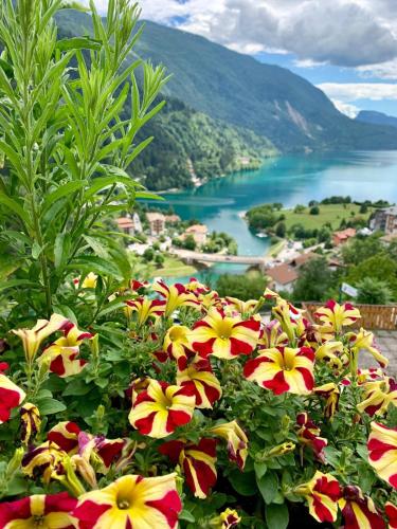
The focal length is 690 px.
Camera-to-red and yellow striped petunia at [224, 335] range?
65.3 cm
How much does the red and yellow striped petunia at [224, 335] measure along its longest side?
6.5 cm
